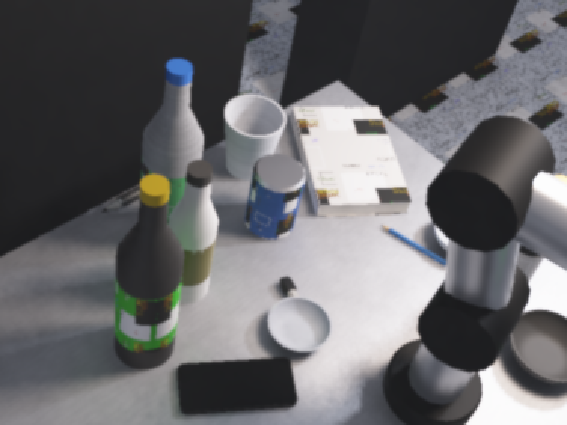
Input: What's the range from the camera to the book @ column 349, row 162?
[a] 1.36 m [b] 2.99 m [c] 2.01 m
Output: [a]
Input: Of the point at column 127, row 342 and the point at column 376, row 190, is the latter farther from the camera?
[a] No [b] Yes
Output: [b]
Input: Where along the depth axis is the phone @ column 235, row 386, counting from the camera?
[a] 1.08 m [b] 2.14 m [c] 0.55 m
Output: [a]
